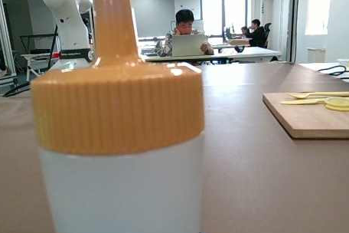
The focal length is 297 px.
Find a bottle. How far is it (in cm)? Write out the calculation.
Pixel: (123, 206)
Opposite edges: (35, 122), (204, 121)
Size in pixels = sqrt((204 - 35)^2 + (122 - 121)^2) = 169 px
Real size: about 4.4 cm
Distance from the camera = focal length * real size / size in pixels = 297 * 4.4 / 169 = 7.7 cm
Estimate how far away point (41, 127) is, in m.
0.074
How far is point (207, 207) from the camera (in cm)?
30.4
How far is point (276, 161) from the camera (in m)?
0.404
